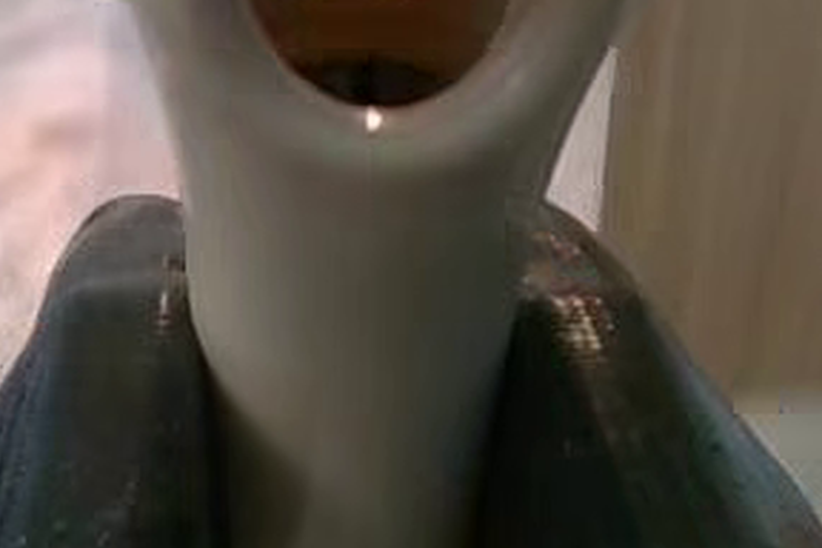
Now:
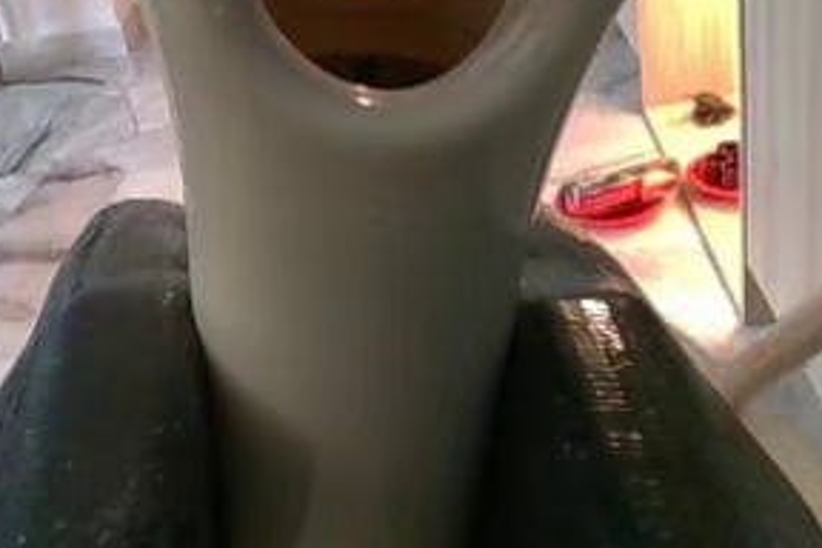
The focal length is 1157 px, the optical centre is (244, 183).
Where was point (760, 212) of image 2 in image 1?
hidden
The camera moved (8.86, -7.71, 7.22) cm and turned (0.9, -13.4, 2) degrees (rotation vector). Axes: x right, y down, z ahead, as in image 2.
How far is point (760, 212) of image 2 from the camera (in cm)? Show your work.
In image 1: hidden, so can't triangulate
Estimated depth ≈ 121.8 cm
